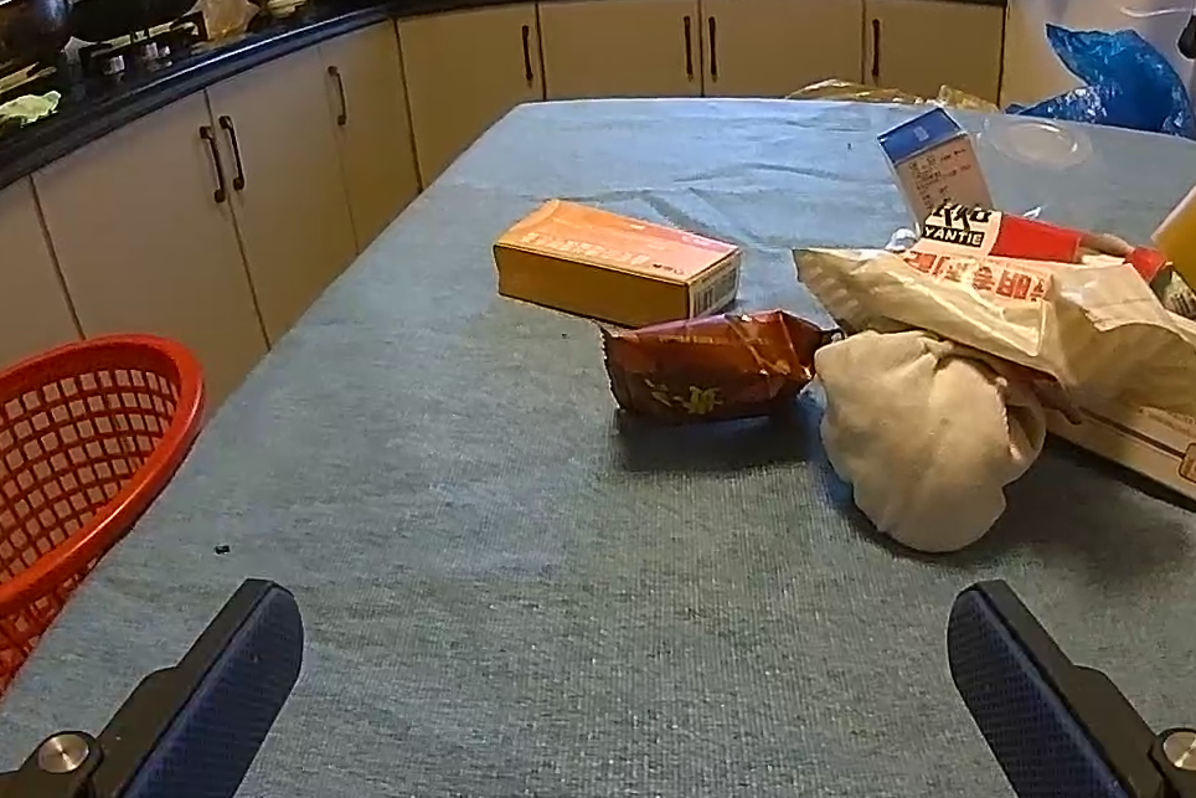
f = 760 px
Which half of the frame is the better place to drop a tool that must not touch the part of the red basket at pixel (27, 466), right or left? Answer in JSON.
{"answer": "right"}

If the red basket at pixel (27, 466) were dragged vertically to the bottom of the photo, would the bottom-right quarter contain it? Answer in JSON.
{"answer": "no"}

